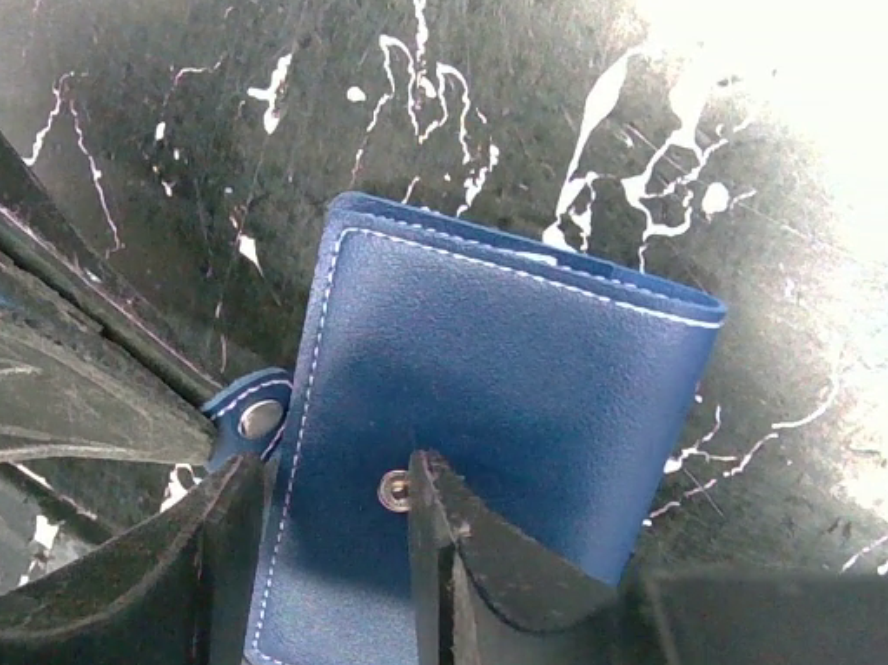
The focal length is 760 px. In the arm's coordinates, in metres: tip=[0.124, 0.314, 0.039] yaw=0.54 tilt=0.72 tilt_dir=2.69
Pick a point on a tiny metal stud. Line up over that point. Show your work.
Tiny metal stud: pixel (393, 492)
Going straight down, the gripper lands at: (335, 465)
Offset right in the image ~ 0.011 m
Offset up in the image ~ -0.005 m
Image right, in the arm's axes = (cos(yaw), sin(yaw)) = (cos(0.54), sin(0.54)) = (0.858, 0.514)
Image up, in the arm's axes = (-sin(yaw), cos(yaw)) = (-0.514, 0.858)
Move = offset right * image right + offset up * image up = 0.011 * (0.858, 0.514) + (-0.005) * (-0.514, 0.858) = (0.012, 0.001) m
Goal = tip + move = (0.124, 0.314) + (0.012, 0.001) = (0.136, 0.315) m
Distance to move = sqrt(0.012**2 + 0.001**2) = 0.012 m
Lined up already (within 0.02 m)? 0.012 < 0.02, so yes
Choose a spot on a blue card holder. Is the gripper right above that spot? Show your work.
Blue card holder: pixel (501, 353)
Going straight down, the gripper lands at: (335, 465)
Offset right in the image ~ 0.030 m
Offset up in the image ~ 0.025 m
Image right, in the arm's axes = (cos(yaw), sin(yaw)) = (cos(0.54), sin(0.54)) = (0.858, 0.514)
Image up, in the arm's axes = (-sin(yaw), cos(yaw)) = (-0.514, 0.858)
Move = offset right * image right + offset up * image up = 0.030 * (0.858, 0.514) + 0.025 * (-0.514, 0.858) = (0.013, 0.037) m
Goal = tip + move = (0.124, 0.314) + (0.013, 0.037) = (0.137, 0.351) m
Distance to move = sqrt(0.013**2 + 0.037**2) = 0.039 m
Lined up (within 0.02 m)? 0.039 >= 0.02, so no
